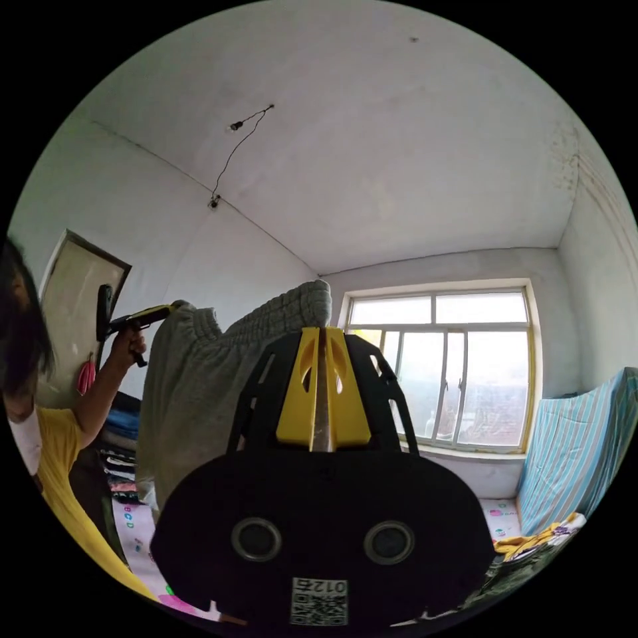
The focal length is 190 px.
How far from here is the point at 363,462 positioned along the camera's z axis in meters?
0.046

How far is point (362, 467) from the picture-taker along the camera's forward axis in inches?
1.75

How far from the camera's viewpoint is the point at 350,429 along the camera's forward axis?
0.062 metres

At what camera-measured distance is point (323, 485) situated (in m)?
0.040

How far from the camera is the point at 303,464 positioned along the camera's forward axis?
0.148ft
